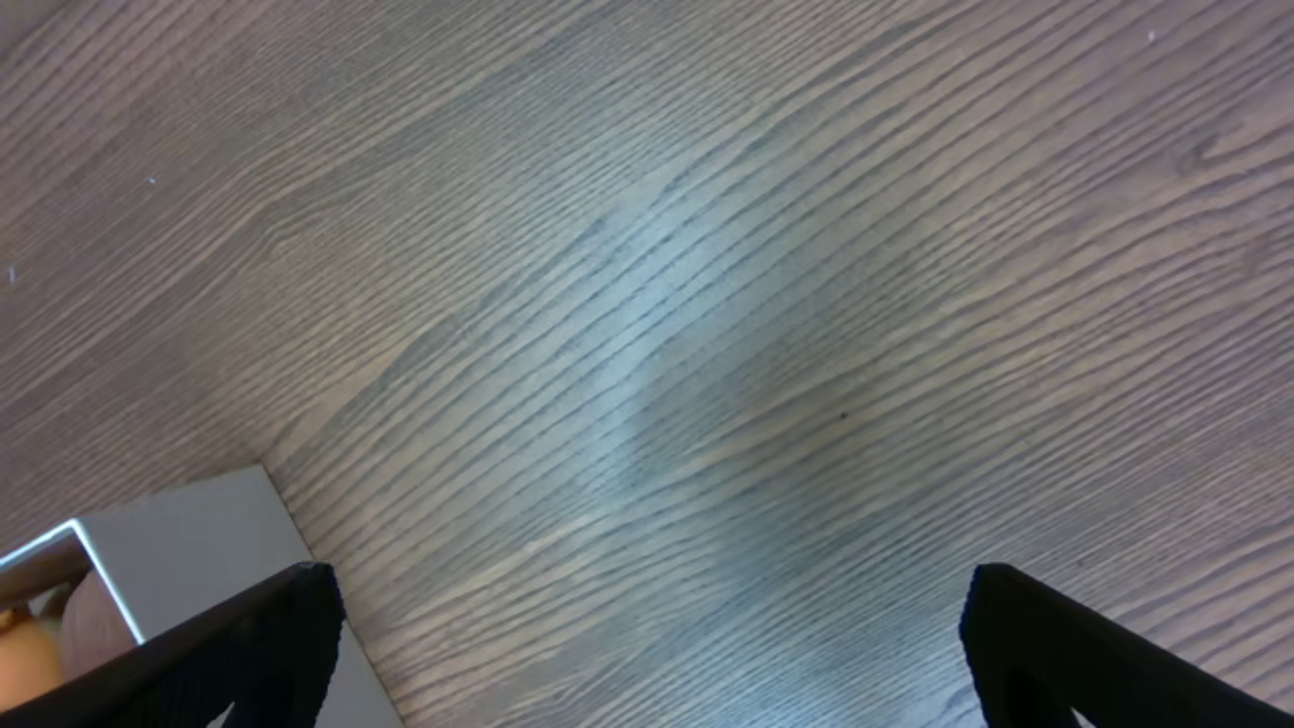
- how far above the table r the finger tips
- To bring its tips level with the table, the hand must descend 0.227m.
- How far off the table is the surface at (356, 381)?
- The surface at (356, 381) is 0.000m above the table.
